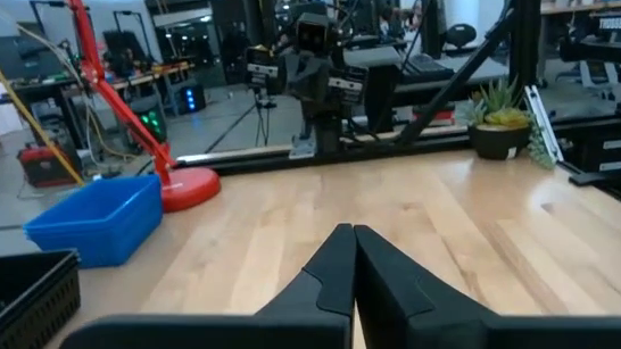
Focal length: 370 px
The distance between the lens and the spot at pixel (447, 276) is 36.1 centimetres.
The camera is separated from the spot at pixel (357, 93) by 55.3 centimetres.
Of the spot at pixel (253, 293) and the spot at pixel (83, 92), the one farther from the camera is the spot at pixel (83, 92).
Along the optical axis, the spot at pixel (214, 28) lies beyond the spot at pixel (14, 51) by 117.4 centimetres.
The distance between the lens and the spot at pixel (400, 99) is 107.0 centimetres.
